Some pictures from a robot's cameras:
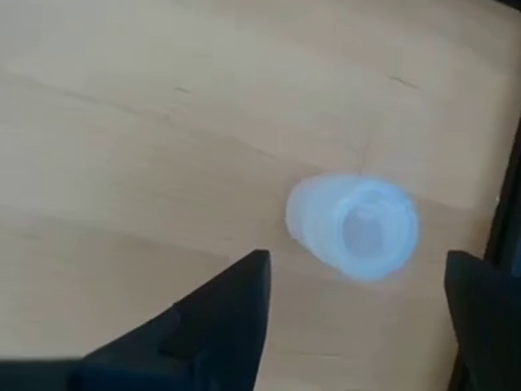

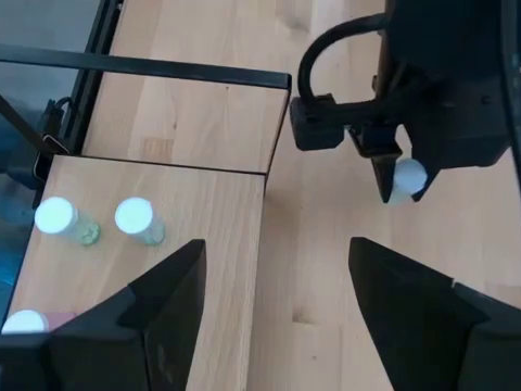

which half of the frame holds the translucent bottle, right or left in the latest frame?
Left.
